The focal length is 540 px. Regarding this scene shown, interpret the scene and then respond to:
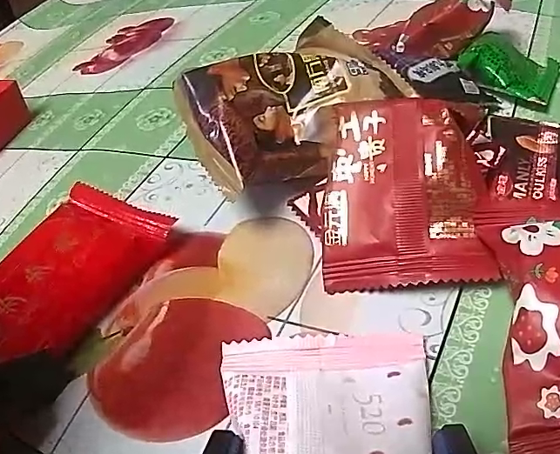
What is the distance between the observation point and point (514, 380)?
12.0 centimetres

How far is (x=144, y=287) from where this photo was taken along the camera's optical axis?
18.2 centimetres

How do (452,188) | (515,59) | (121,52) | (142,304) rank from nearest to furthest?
(452,188)
(142,304)
(515,59)
(121,52)

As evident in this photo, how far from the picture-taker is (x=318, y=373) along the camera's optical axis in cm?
13.0

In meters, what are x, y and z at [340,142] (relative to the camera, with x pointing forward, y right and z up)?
(0.168, 0.019, 0.027)

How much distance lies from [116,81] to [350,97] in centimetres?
19.2

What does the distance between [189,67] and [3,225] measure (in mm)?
142

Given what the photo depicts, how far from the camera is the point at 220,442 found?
10.9 centimetres

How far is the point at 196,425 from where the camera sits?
13.8cm

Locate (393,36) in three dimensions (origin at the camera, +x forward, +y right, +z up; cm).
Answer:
(28.6, 6.1, 10.9)

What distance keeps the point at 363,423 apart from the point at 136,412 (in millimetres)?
68

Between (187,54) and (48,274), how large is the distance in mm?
197

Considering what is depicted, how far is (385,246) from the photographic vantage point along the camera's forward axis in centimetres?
15.5

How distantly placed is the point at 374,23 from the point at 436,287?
210mm

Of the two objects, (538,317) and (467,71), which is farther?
(467,71)

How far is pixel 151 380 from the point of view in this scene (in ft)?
0.500

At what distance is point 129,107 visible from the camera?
11.37 inches

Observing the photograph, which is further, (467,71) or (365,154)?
(467,71)

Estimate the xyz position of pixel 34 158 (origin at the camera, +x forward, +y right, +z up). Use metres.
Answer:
(0.277, -0.137, 0.042)

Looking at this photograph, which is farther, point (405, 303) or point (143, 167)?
point (143, 167)

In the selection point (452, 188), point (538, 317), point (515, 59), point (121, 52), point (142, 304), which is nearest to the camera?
point (538, 317)

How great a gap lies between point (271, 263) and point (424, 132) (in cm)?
6.5

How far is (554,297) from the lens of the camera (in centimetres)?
12.0
